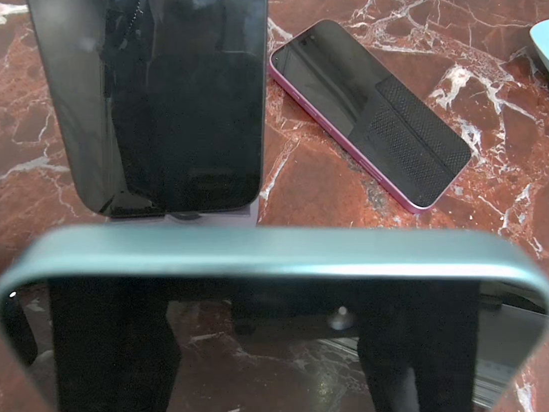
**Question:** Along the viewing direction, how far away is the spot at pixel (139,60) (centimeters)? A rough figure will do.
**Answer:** The camera is 11 centimeters from the spot at pixel (139,60).

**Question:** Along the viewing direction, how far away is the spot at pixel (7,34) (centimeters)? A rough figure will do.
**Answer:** The camera is 23 centimeters from the spot at pixel (7,34).

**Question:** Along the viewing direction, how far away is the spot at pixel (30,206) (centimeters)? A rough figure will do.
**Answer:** The camera is 19 centimeters from the spot at pixel (30,206).

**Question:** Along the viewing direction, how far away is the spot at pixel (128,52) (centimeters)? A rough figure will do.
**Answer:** The camera is 11 centimeters from the spot at pixel (128,52).

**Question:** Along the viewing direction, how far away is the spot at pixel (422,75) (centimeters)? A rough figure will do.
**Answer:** The camera is 28 centimeters from the spot at pixel (422,75).

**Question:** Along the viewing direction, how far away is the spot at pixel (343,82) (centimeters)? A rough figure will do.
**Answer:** The camera is 25 centimeters from the spot at pixel (343,82).

